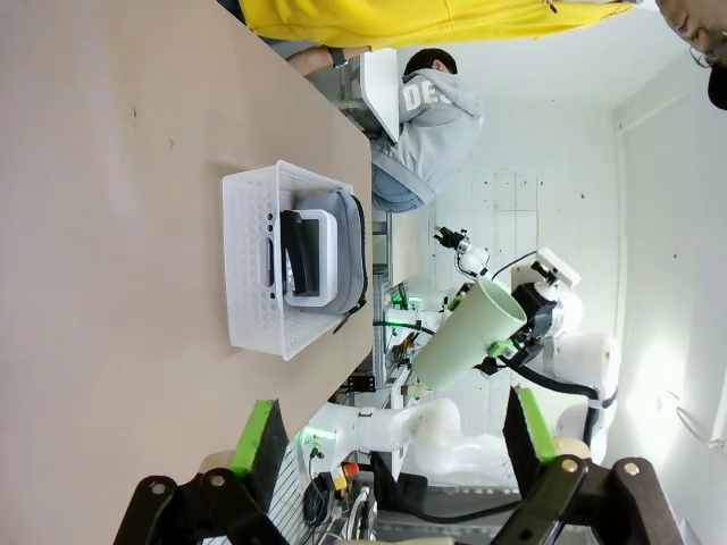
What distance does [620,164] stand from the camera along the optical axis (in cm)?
302.5

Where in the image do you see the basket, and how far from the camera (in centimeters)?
(244,278), 43.4 centimeters

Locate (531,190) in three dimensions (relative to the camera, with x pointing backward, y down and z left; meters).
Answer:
(-3.317, -0.766, -1.448)

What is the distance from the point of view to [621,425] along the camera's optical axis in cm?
290.6

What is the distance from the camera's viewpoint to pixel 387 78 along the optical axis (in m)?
1.406

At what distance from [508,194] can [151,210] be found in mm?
3444

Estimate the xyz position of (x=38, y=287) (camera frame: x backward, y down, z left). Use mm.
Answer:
(-212, 6, 215)

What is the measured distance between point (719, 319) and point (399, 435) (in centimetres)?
207.8

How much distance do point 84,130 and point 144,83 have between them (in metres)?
0.083

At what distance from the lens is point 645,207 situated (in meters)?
2.627

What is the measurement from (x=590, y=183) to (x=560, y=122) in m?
0.599

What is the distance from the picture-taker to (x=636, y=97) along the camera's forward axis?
8.256 ft

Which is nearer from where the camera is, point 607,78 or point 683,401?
point 683,401

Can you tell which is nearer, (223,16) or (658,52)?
(223,16)

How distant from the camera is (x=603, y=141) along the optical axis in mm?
3064

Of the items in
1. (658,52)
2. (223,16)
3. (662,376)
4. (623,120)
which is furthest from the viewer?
(623,120)

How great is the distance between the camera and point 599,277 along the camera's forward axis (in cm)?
317.5

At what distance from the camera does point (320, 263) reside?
562 mm
